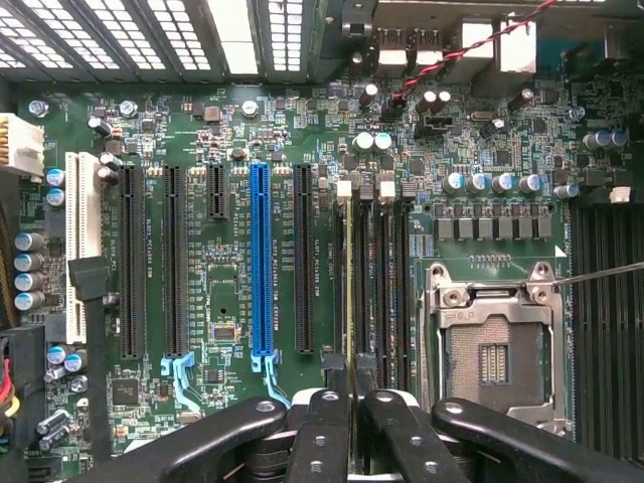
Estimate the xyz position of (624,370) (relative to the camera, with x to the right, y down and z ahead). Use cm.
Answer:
(15.9, 6.5, 20.5)

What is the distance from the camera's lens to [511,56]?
0.18 m

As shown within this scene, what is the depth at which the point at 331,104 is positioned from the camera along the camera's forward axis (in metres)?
0.20

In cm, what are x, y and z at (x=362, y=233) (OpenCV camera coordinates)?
(2.1, -0.6, 19.7)

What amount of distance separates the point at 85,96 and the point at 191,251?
92 millimetres

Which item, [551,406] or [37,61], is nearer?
[37,61]

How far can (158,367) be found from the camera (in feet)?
0.63

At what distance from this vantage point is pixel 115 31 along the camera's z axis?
0.490 ft

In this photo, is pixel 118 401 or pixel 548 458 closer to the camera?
pixel 548 458

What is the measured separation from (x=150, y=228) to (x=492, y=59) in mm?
179

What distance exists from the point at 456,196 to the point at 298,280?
0.09 metres

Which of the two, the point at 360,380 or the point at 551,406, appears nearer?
the point at 360,380

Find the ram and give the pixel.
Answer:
(349,283)

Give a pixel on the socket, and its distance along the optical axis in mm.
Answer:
(492,347), 200 mm

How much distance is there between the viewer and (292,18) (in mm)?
144

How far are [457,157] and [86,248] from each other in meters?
0.18

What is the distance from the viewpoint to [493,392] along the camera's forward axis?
0.652ft

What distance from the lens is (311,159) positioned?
0.20 meters

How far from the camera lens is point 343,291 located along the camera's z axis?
19.5 centimetres
